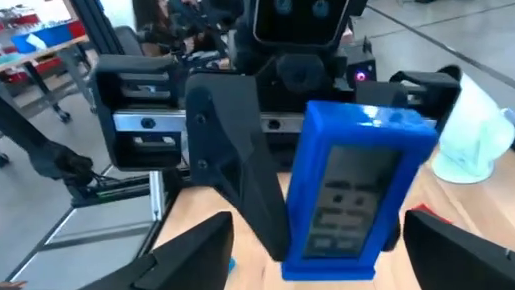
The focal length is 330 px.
(1) whats the distance gripper tips -> the blue block @ (353,192)
Solution: roughly 2 centimeters
